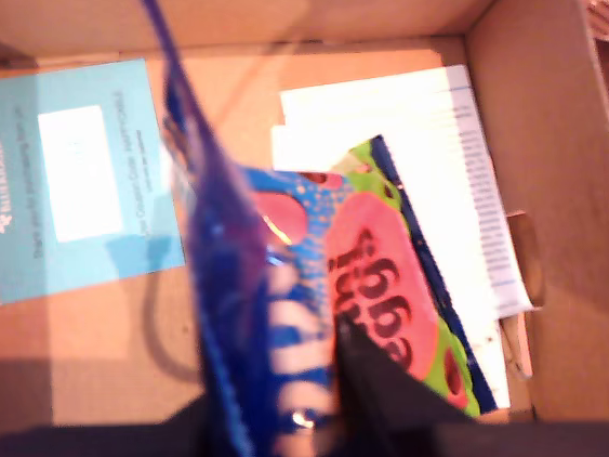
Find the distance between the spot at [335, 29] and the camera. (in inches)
approximately 7.1 in
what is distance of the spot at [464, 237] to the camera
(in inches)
approximately 7.4 in
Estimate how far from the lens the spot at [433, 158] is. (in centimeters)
approximately 19.1 cm
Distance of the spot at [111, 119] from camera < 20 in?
yes
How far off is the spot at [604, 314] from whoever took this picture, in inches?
approximately 6.0 in
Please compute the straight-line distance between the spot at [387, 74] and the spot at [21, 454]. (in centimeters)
approximately 17.7 cm
